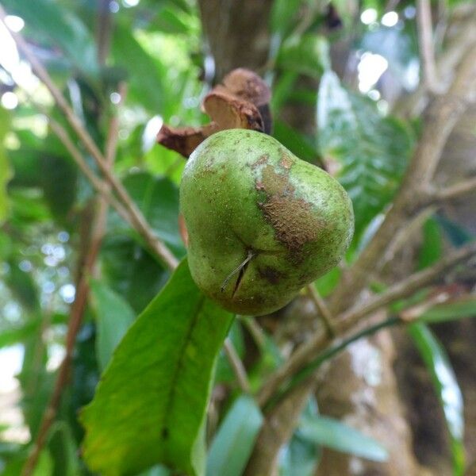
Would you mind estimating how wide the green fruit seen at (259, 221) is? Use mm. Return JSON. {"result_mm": 38}
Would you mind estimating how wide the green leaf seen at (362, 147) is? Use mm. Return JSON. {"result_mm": 34}
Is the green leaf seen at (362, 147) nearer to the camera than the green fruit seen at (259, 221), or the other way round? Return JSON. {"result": "green fruit"}
